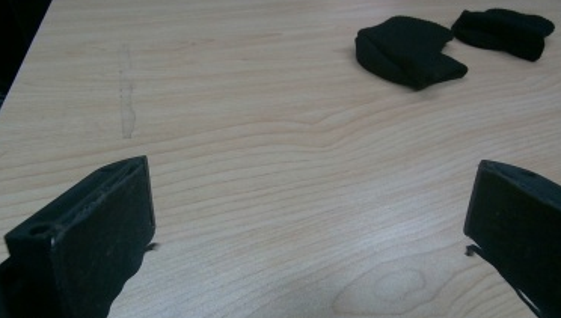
viewer distance to the spot at pixel (483, 86) ... 283mm
spatial distance the spot at pixel (483, 86) to the spot at pixel (76, 172) ... 315mm
the spot at pixel (76, 172) depth from viewpoint ... 182mm
distance from camera to the spot at pixel (11, 183) ... 173mm
depth at the spot at pixel (389, 160) ... 202mm
farther object (the spot at pixel (71, 287) | the spot at pixel (392, 272)) ... the spot at pixel (392, 272)
the spot at pixel (100, 262) observed depth ... 66mm
